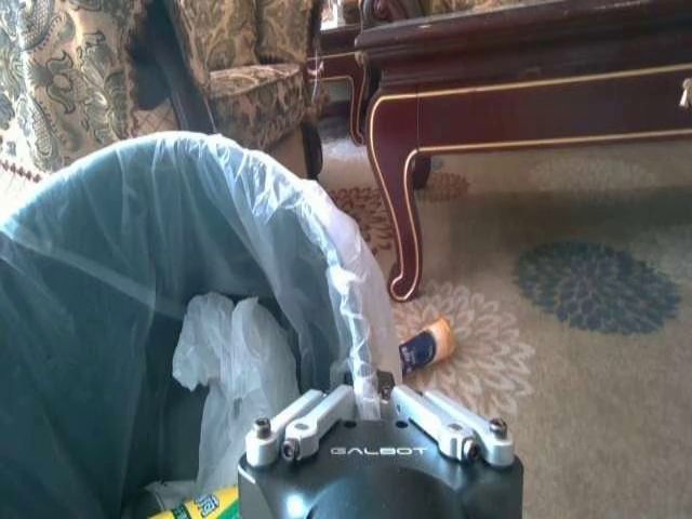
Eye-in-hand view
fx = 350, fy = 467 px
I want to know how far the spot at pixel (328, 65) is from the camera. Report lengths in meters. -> Somewhere near 1.929 meters.
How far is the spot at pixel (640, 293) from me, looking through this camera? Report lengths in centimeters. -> About 83.8 centimeters.
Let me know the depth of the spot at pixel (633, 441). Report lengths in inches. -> Roughly 22.8 inches from the viewpoint.
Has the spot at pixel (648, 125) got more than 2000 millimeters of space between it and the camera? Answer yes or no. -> no
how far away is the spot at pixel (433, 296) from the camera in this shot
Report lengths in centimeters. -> The spot at pixel (433, 296) sits about 93.2 centimeters away.
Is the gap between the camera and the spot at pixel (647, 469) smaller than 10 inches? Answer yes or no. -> no
